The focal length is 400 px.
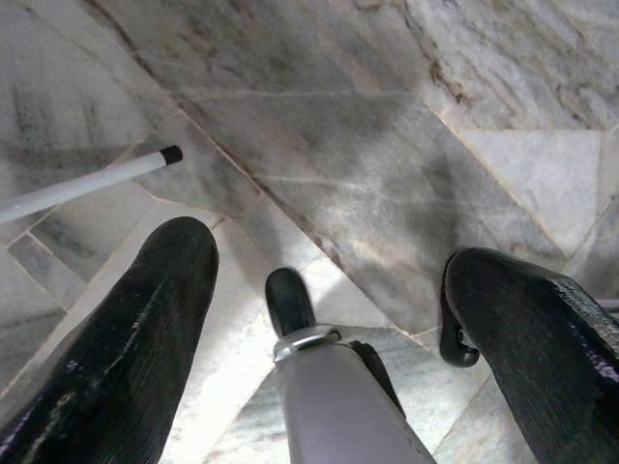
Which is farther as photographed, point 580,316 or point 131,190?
point 131,190

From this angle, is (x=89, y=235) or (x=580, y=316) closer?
(x=580, y=316)

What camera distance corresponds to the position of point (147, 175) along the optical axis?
62.0 centimetres

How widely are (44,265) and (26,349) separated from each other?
0.440 feet

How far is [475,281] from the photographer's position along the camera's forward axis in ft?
0.30

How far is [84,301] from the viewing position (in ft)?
2.01

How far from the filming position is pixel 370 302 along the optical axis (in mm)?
656

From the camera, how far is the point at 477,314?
9.2 cm

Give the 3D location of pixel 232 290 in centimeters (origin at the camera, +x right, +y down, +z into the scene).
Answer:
(-12.9, 9.0, 63.2)

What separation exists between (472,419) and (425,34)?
2.182 feet

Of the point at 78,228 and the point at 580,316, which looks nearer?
the point at 580,316

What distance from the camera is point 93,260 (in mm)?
612

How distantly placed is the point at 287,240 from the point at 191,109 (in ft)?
0.85

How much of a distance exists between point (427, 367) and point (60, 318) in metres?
0.60

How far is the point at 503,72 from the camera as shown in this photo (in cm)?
69.0

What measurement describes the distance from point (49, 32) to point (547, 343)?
783mm

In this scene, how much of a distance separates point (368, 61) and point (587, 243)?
1.666 feet

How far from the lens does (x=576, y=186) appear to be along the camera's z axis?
704 mm

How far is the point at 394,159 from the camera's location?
664 millimetres

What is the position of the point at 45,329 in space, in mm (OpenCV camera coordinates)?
(-417, 147, 610)

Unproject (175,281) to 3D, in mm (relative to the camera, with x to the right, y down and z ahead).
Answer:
(-26, 9, 75)
